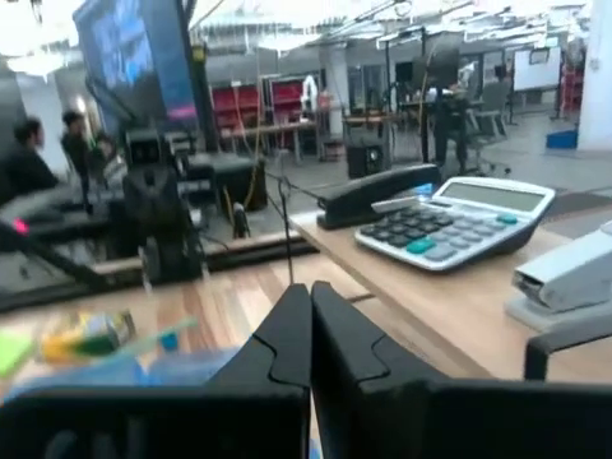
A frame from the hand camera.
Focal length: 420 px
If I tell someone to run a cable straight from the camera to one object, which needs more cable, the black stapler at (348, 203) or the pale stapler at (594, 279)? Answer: the black stapler
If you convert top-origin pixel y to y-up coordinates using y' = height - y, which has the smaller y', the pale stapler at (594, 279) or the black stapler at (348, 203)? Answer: the pale stapler
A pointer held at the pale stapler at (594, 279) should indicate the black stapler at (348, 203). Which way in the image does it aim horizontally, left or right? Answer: left
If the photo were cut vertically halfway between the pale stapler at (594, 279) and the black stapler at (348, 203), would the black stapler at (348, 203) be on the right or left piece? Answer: left
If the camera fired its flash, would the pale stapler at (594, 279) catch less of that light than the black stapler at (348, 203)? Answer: no
